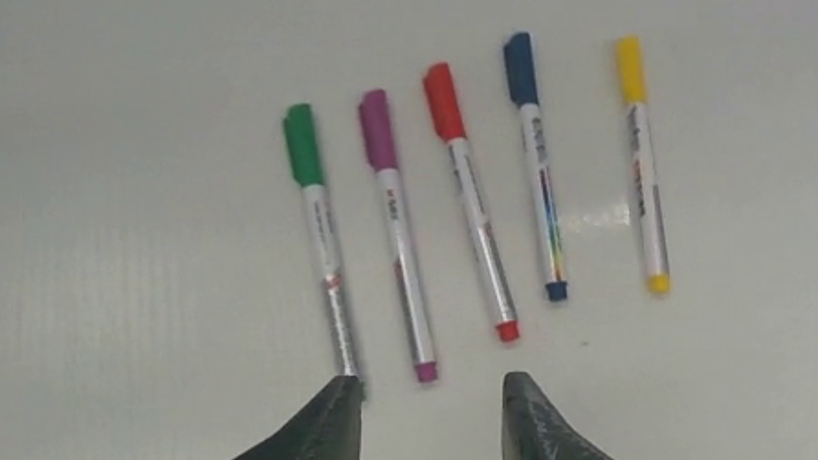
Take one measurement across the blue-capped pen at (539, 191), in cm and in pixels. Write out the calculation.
Real span ≈ 13.9 cm
Edges: (515, 35), (556, 302)
Span in the image = √((556 − 515)² + (302 − 35)²) = 270 px
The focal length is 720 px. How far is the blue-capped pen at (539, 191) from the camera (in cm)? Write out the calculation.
Distance from the camera = focal length × real span / span in the image = 720 × 13.9 / 270 = 37.1 cm
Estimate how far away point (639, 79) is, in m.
0.377
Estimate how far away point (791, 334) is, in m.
0.354
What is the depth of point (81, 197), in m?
0.310
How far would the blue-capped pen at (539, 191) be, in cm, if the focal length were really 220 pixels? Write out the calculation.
Distance from the camera = focal length × real span / span in the image = 220 × 13.9 / 270 = 11.3 cm
